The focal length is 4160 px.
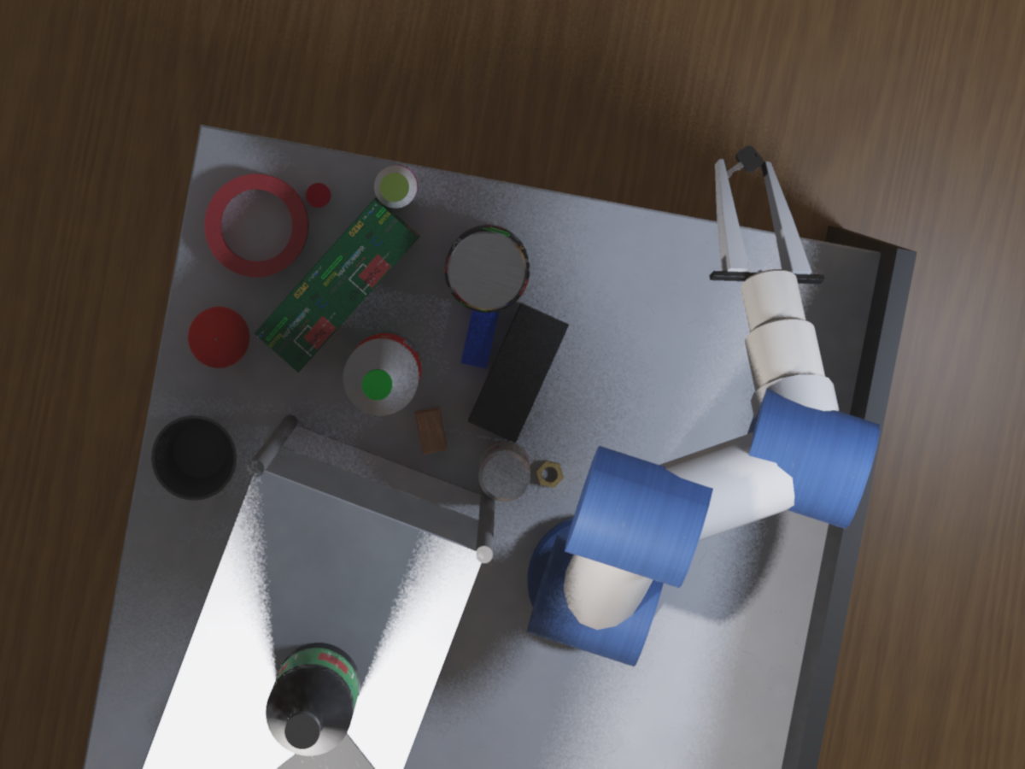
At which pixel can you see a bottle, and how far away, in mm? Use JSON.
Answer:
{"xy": [395, 186], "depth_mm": 4247}

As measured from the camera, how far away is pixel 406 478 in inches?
172.20

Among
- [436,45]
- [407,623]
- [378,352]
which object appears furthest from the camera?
[436,45]

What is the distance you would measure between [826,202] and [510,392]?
90.7 cm

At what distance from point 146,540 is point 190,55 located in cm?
92.0

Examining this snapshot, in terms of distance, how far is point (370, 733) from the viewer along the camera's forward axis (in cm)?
381.0

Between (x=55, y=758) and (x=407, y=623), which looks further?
(x=55, y=758)

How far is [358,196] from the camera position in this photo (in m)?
4.37

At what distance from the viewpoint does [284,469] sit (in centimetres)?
408.4

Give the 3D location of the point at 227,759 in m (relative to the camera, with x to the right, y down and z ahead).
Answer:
(-0.261, 0.343, 3.811)

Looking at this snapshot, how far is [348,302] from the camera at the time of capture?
4283 mm

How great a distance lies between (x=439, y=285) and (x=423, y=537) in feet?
2.06

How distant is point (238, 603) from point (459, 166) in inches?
55.71

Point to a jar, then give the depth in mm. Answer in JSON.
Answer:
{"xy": [487, 268], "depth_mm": 4236}

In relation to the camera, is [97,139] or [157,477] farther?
[97,139]

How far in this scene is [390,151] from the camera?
201.71 inches

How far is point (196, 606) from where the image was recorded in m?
4.40

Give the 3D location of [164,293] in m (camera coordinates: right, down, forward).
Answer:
(-0.429, -0.112, 5.135)

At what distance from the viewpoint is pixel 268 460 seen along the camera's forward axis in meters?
3.87
